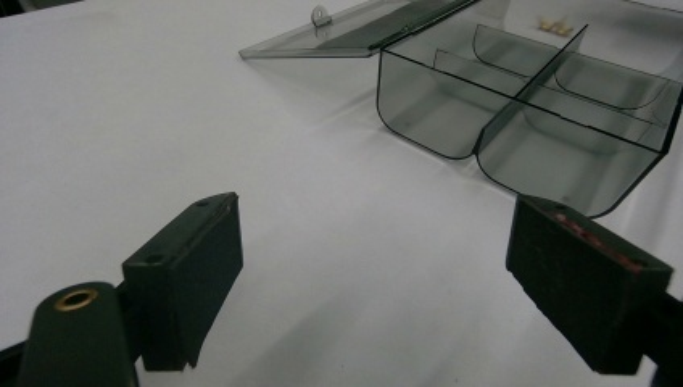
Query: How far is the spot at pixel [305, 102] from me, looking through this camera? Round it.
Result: 0.21 m
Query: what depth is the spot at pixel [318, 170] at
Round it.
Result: 0.17 m
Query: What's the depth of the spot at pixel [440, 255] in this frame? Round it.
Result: 0.14 m
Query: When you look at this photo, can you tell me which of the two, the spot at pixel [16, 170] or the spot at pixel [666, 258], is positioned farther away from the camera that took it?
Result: the spot at pixel [16, 170]
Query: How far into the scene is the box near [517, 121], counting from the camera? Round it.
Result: 0.15 m
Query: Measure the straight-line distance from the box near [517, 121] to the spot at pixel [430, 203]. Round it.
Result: 0.05 m
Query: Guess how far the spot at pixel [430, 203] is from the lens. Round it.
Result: 0.16 m
